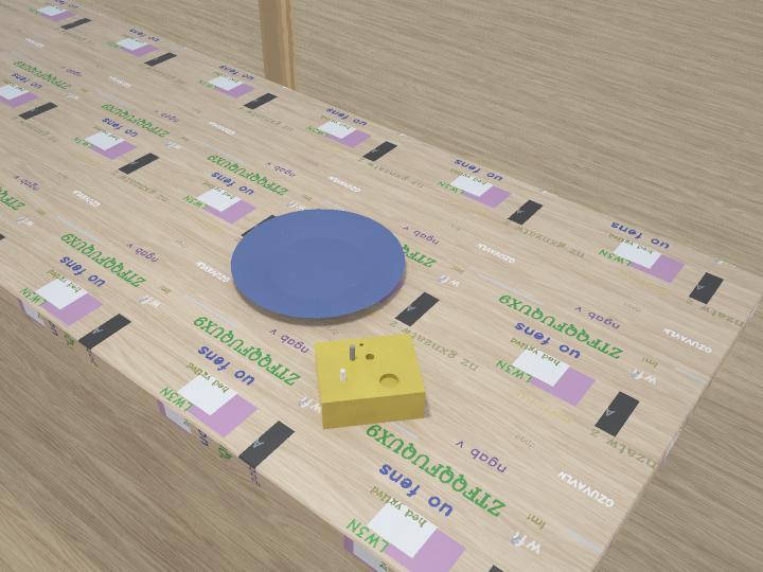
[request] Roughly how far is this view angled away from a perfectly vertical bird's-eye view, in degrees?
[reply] 49
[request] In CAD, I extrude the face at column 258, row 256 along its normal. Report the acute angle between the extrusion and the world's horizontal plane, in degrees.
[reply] 73
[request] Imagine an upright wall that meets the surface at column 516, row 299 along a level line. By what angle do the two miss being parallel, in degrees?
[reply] 90
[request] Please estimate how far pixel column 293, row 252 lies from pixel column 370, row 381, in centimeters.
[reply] 28.9
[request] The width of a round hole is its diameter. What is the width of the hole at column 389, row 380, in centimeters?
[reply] 2.1
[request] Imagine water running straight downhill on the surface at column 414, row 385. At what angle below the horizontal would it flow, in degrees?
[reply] 0
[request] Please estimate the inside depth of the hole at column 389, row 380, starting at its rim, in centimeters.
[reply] 0.6
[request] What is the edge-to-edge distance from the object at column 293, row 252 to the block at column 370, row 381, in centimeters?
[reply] 6.5
